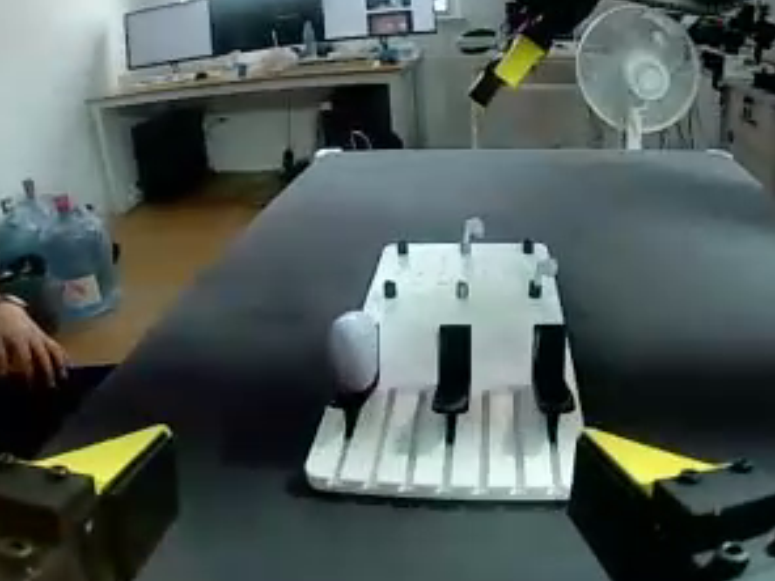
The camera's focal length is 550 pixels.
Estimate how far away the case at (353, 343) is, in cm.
32.6
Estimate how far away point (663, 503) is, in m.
0.065
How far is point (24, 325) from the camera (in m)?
0.778
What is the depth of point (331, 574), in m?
0.226
